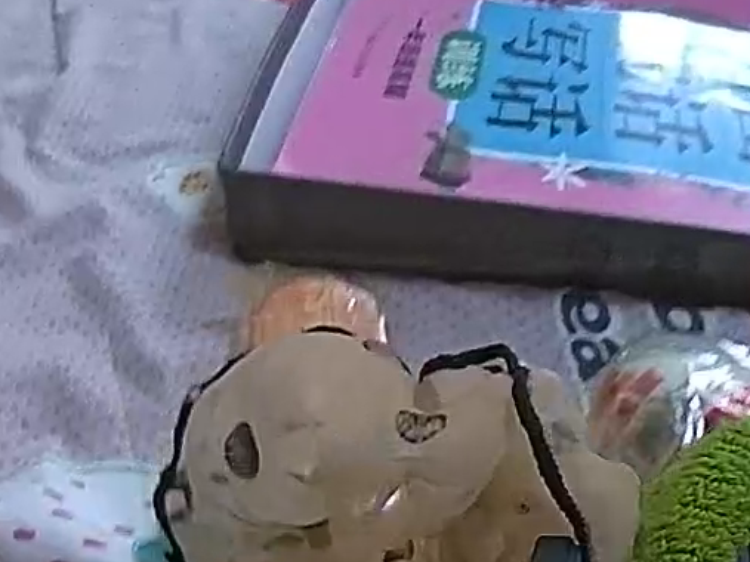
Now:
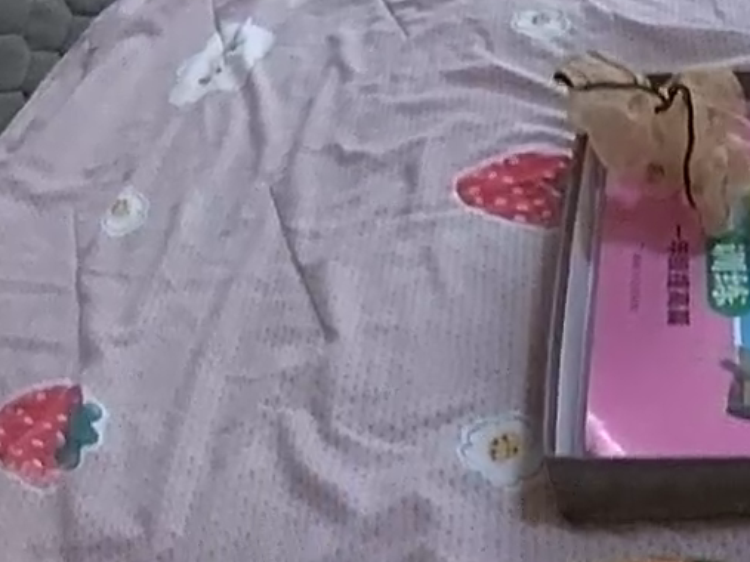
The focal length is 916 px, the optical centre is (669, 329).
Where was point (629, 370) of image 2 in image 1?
[333, 123]
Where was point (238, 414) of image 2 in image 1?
out of view
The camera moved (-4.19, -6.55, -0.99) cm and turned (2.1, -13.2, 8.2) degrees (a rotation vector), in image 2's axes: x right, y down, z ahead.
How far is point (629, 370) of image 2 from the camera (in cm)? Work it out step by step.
Same point in image 1: (333, 123)
Lens distortion: too large to triangulate
Depth ≈ 35.3 cm
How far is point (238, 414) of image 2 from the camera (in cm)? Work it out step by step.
Same point in image 1: out of view, so can't triangulate
Depth ≈ 33.9 cm
